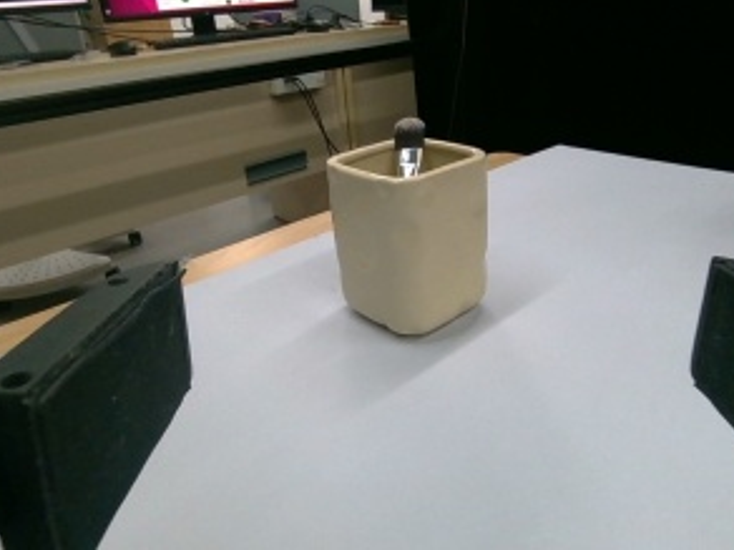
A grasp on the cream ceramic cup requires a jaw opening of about 9.8 cm.
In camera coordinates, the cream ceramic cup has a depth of 30.7 cm.
